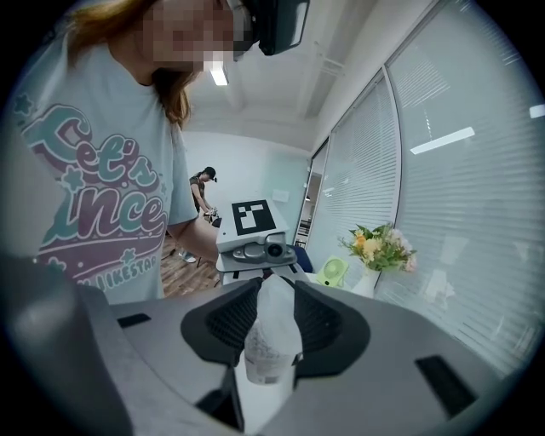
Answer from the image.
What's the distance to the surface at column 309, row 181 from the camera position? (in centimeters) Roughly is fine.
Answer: 234cm
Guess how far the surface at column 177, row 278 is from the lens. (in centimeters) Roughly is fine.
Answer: 145cm
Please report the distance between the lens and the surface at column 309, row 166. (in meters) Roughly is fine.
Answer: 2.36m
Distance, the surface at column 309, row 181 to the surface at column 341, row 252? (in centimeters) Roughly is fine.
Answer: 181cm
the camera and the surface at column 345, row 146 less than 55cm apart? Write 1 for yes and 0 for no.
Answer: 0
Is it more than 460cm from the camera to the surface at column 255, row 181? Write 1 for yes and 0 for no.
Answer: 0
